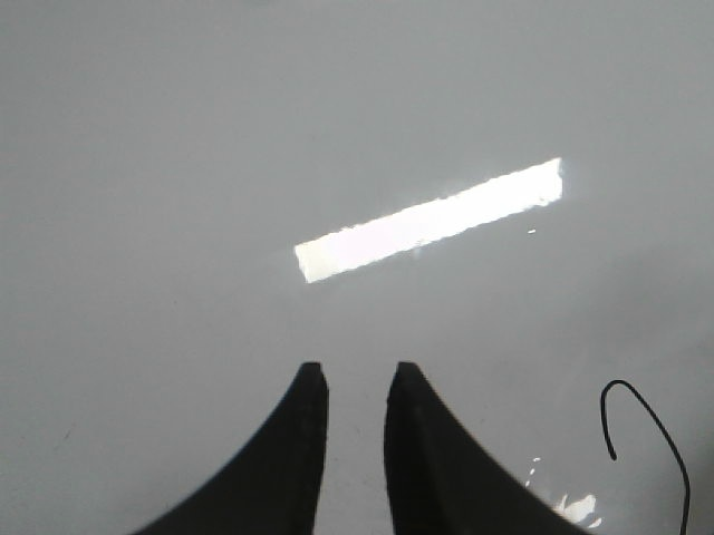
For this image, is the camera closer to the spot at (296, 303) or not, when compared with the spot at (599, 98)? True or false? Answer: True
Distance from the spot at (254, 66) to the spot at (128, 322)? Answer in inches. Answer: ~7.9 inches
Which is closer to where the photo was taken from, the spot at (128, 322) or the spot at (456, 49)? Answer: The spot at (128, 322)
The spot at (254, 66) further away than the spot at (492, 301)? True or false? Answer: True
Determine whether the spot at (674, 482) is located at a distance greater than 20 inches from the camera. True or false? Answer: False
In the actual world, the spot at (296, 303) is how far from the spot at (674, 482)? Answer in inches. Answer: ~8.5 inches
